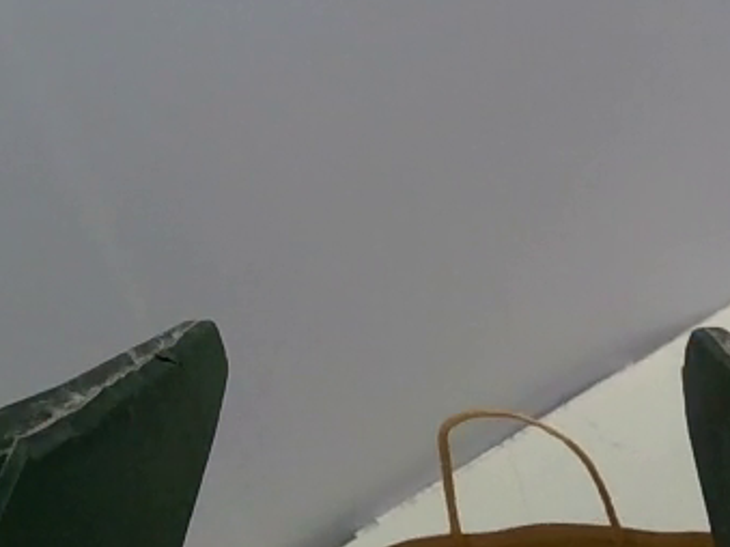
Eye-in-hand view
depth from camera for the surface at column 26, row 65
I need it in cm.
Maybe 47.3 centimeters.
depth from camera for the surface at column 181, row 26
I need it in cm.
Maybe 49.9 centimeters.
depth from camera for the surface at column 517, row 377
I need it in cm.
Maybe 77.2 centimeters.
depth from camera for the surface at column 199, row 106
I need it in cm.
Maybe 52.5 centimeters.
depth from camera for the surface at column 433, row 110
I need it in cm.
Maybe 60.3 centimeters.
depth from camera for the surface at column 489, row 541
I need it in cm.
Maybe 39.5 centimeters.
